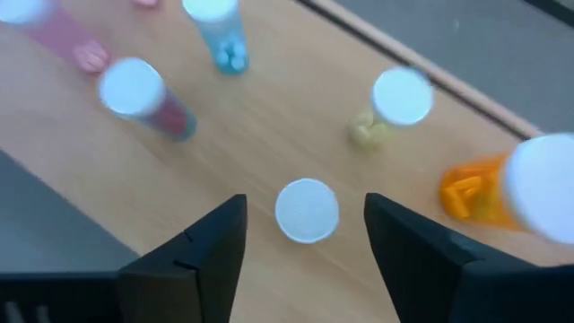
[request] After a horizontal flip of the picture, which one should I tell a viewer is the leftmost, the bottle @ (213,13) or the white cap @ (306,205)?
[reply] the white cap
[request] A point one quarter of the way from the bottle @ (213,13) toward the white cap @ (306,205) lies on which side of the bottle @ (213,13), left or right?
[reply] right
